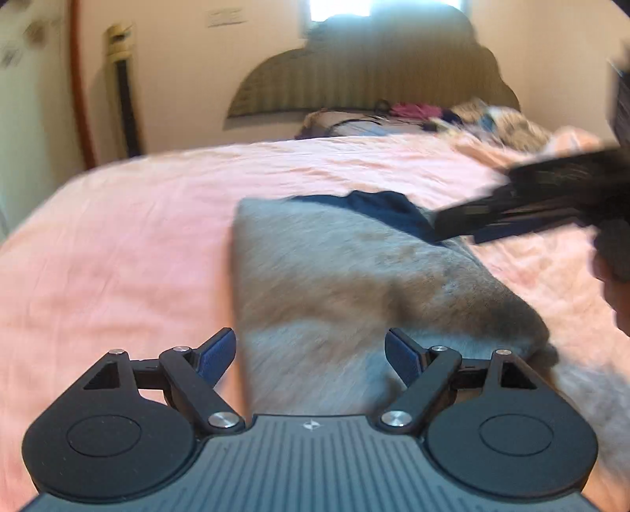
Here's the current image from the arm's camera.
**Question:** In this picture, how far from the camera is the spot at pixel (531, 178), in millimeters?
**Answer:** 107mm

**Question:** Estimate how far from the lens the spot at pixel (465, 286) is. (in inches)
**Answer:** 7.2in

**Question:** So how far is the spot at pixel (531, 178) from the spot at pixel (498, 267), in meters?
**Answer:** 0.178m

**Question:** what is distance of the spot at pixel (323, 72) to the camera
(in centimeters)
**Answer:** 118.5cm

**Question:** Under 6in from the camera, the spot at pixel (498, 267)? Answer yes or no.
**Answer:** no

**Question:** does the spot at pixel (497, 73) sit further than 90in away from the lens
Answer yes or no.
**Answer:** no

